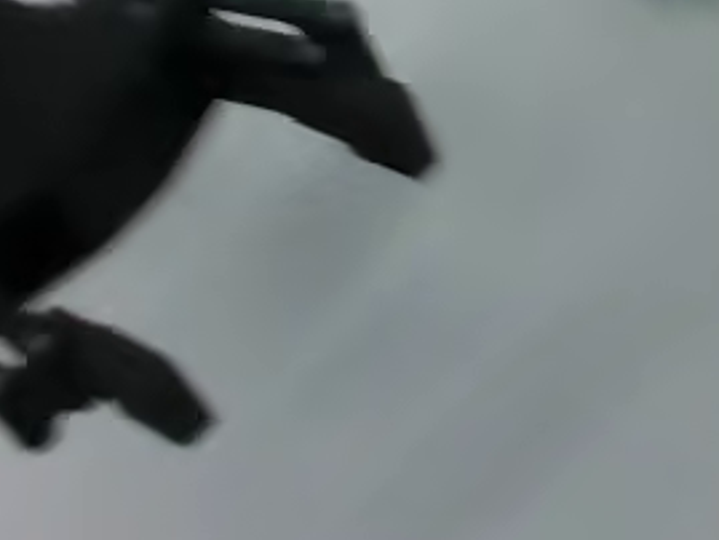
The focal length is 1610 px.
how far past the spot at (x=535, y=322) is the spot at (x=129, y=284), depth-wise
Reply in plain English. Along the optical axis, the spot at (x=129, y=284) is offset behind the spot at (x=535, y=322) by 129 mm.
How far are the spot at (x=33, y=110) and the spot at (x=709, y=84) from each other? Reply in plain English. The segment joining the spot at (x=33, y=110) and the spot at (x=709, y=84) has a length of 203 mm.
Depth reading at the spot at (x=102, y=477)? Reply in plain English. Seen from the camera, the spot at (x=102, y=477) lies at a depth of 531 mm.
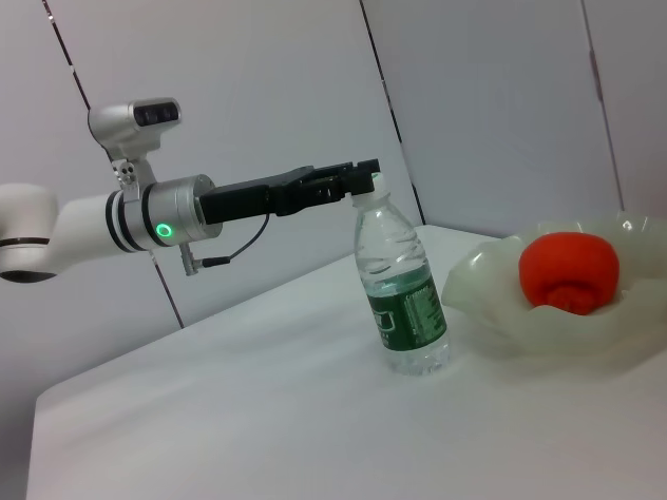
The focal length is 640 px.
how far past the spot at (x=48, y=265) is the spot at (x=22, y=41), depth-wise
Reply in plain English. Along the optical axis, the spot at (x=22, y=41) is offset behind the spot at (x=48, y=265) by 177 mm.
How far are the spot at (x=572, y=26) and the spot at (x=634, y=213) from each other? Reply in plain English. The segment joining the spot at (x=572, y=26) and the spot at (x=634, y=213) has a length of 189 mm.
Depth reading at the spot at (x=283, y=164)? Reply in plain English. Seen from the camera, the spot at (x=283, y=164) lies at a depth of 930 mm.
